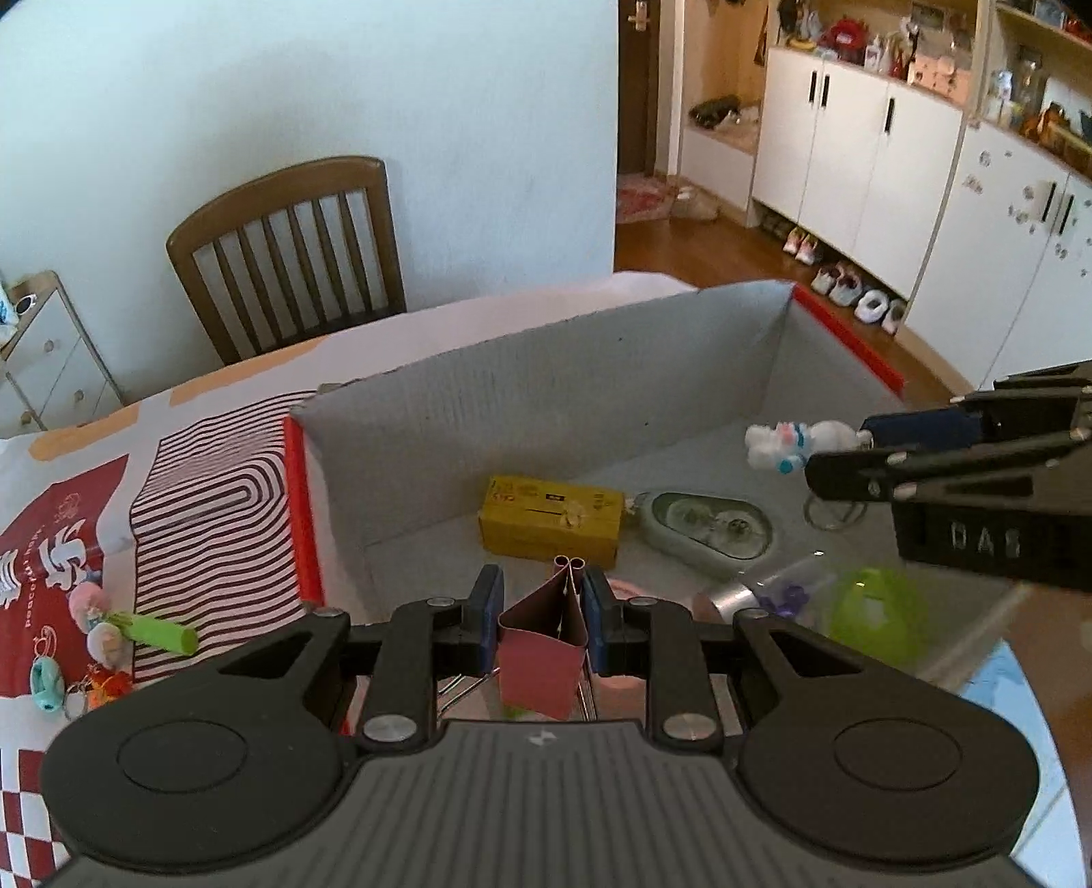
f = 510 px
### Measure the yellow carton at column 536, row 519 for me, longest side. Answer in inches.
~2.8 in

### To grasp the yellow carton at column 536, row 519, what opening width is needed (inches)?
~1.6 in

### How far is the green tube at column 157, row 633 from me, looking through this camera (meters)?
~0.225 m

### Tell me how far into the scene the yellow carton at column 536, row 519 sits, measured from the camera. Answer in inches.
~10.0 in

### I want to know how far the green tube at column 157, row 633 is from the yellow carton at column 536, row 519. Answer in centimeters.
~23.8 cm

